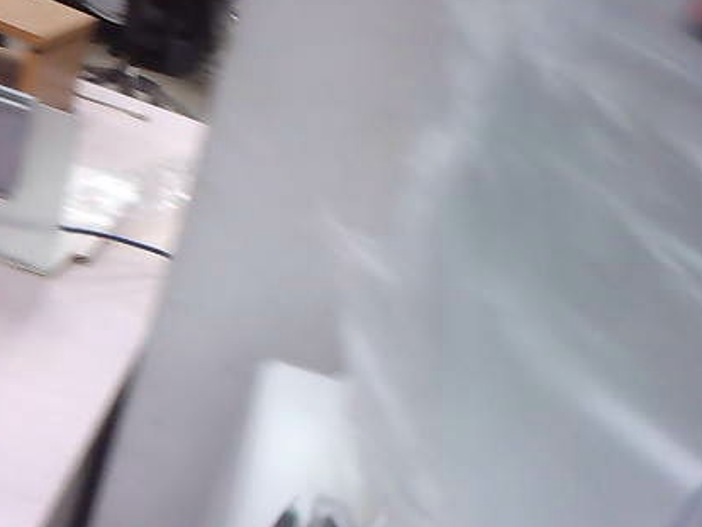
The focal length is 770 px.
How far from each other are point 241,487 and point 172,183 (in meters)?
0.84

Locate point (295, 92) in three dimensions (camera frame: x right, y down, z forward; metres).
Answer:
(-0.028, -0.086, 0.383)

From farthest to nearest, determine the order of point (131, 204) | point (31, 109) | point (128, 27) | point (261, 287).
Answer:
point (128, 27)
point (131, 204)
point (31, 109)
point (261, 287)

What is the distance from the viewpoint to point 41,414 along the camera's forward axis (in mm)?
618

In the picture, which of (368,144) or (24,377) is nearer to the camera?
(368,144)

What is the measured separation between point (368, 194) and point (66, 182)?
45.6 cm

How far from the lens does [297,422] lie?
371 millimetres

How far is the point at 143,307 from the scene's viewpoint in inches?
31.61

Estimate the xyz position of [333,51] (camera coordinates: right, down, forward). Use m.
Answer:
(-0.009, -0.104, 0.373)

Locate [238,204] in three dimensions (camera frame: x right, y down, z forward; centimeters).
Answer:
(-6.0, -3.2, 41.0)

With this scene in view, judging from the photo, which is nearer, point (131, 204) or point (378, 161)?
point (378, 161)

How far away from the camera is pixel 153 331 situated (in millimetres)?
446

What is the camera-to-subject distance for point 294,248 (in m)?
0.42

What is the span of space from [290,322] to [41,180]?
1.408ft

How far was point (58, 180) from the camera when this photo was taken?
29.63 inches

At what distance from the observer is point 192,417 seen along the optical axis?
46.5 cm

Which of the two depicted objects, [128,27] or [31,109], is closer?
[31,109]

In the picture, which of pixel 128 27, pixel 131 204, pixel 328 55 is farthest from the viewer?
pixel 128 27

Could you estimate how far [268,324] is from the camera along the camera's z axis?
0.44m

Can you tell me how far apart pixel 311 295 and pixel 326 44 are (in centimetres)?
13.6

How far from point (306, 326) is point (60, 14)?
90.8 centimetres

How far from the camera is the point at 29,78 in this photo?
1.01m

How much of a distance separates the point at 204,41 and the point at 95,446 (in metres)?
3.16
